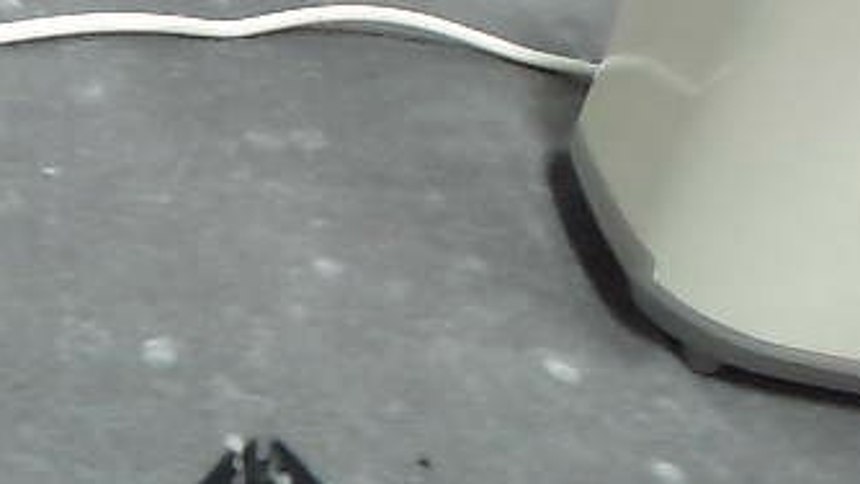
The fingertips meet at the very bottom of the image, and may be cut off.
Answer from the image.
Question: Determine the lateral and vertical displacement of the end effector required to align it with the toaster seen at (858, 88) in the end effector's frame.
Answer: Right 155 mm and up 3 mm

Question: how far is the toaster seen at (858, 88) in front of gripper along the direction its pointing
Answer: 184 mm

